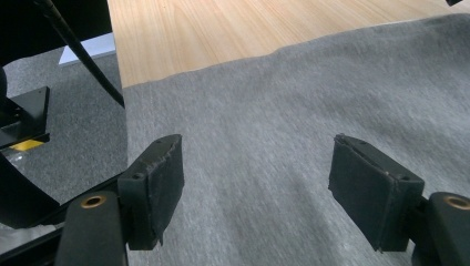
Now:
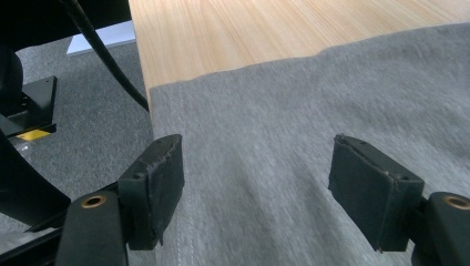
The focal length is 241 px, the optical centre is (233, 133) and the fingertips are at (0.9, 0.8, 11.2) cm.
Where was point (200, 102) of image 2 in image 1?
[168, 98]
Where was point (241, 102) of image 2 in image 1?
[203, 97]
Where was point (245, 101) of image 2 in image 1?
[207, 96]
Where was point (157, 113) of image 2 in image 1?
[130, 109]
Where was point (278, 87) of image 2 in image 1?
[235, 82]
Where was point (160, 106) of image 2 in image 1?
[132, 103]
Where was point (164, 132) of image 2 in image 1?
[136, 125]
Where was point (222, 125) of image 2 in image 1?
[187, 118]
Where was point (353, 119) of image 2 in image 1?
[299, 107]
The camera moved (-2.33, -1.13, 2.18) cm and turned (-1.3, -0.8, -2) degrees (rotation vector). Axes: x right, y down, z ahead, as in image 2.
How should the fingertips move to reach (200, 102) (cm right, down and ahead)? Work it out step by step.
In image 1: (168, 98)
Lens distortion: small
With the camera's turn undone = (168, 98) rotated by (1.3, 0.8, 2) degrees = (173, 90)
Parallax in x = 173 - 200 = -27 px
Pixels from centre = 173 - 233 = -60 px
Depth = (focal length × move right - pixels from centre × move ahead) / parallax = (241 × (-2.33) - (-60) × 2.18) / (-27) = (-561.53 - (-130.8)) / (-27) = -430.73 / (-27) = 16.0 cm
Right of the camera = (x - centre x) × depth / focal length = (200 - 233) × 16.0 / 241 = -2.2 cm
Down from the camera = (y - centre y) × depth / focal length = (102 - 133) × 16.0 / 241 = -2.1 cm
From the fingertips = (right, down, depth) - fingertips = (-2.2, -2.1, 16.0) - (0.9, 0.8, 11.2) = (-3.1, -2.9, 4.8) cm
Is that point where the fingertips would close? no
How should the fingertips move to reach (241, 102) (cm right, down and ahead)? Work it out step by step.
In image 1: (203, 97)
Lens distortion: small
With the camera's turn undone = (203, 97) rotated by (1.3, 0.8, 2) degrees = (208, 90)
Parallax in x = 208 - 241 = -33 px
Pixels from centre = 208 - 233 = -25 px
Depth = (focal length × move right - pixels from centre × move ahead) / parallax = (241 × (-2.33) - (-25) × 2.18) / (-33) = (-561.53 - (-54.5)) / (-33) = -507.03 / (-33) = 15.4 cm
Right of the camera = (x - centre x) × depth / focal length = (241 - 233) × 15.4 / 241 = 0.5 cm
Down from the camera = (y - centre y) × depth / focal length = (102 - 133) × 15.4 / 241 = -2.0 cm
From the fingertips = (right, down, depth) - fingertips = (0.5, -2.0, 15.4) - (0.9, 0.8, 11.2) = (-0.4, -2.8, 4.2) cm
Is that point where the fingertips would close? no
